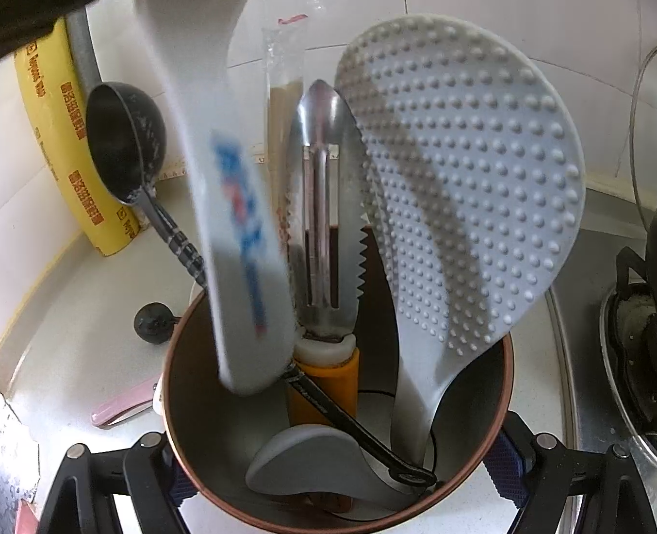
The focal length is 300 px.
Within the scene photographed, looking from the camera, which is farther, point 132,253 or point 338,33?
point 132,253

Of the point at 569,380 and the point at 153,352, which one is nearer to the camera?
the point at 569,380

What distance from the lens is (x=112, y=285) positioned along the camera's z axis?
31.6cm

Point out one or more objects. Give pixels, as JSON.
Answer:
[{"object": "copper-rimmed utensil cup", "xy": [469, 437]}, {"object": "dimpled rice paddle", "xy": [456, 204]}]

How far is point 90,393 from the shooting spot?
202 mm

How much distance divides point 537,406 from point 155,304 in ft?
1.043

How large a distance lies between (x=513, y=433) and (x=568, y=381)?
0.465 ft

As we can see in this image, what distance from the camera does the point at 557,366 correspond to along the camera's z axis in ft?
0.521

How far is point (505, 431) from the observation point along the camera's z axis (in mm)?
68

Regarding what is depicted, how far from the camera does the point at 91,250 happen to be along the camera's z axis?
1.307 feet

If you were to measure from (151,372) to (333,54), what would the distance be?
35.9 cm

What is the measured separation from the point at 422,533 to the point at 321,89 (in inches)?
7.86

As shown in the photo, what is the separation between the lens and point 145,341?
0.783ft

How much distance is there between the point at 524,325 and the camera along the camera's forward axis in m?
0.188

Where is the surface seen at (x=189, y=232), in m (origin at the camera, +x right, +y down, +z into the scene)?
(-0.176, -0.046, 0.357)

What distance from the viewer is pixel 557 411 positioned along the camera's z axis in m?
0.138

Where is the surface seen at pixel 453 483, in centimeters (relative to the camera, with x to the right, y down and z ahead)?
(3.1, 5.4, 5.7)

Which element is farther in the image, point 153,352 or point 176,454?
point 153,352
